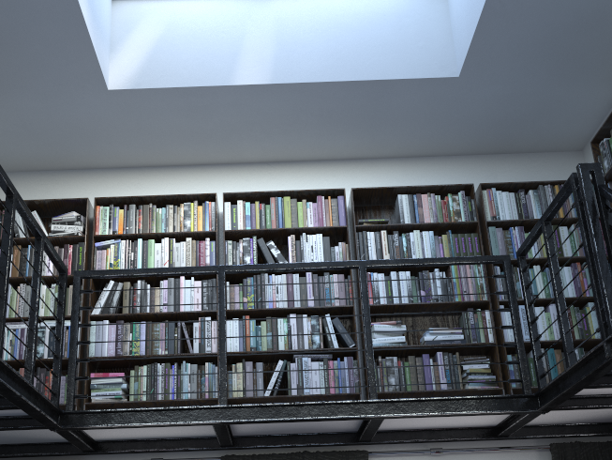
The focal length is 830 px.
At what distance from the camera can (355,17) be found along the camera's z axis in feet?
18.0

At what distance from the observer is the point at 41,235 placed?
14.0 feet

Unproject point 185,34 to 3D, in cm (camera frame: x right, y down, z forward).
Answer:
(-79, -127, 540)

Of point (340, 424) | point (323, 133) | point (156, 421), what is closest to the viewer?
point (156, 421)

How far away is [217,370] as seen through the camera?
528cm

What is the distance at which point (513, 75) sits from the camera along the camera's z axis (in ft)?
17.6

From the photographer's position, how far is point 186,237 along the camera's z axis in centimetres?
574

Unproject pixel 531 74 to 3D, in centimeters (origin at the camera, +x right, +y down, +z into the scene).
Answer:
(143, -98, 536)

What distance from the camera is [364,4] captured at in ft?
18.2

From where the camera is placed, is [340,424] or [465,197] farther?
[465,197]

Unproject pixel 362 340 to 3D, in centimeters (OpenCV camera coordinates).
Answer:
(37, 73, 549)

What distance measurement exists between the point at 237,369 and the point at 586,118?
2.97 metres

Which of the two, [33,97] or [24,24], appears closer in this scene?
[24,24]

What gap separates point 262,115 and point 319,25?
27.3 inches

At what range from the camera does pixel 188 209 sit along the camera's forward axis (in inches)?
226

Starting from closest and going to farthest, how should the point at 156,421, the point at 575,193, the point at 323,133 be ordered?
the point at 575,193
the point at 156,421
the point at 323,133

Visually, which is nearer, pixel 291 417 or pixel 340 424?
pixel 291 417

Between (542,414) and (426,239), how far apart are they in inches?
53.7

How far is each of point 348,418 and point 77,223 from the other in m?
2.40

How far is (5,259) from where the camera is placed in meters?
3.68

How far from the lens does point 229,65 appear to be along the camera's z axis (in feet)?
17.4

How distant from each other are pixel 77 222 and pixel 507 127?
309cm

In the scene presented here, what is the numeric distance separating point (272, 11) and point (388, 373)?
247cm
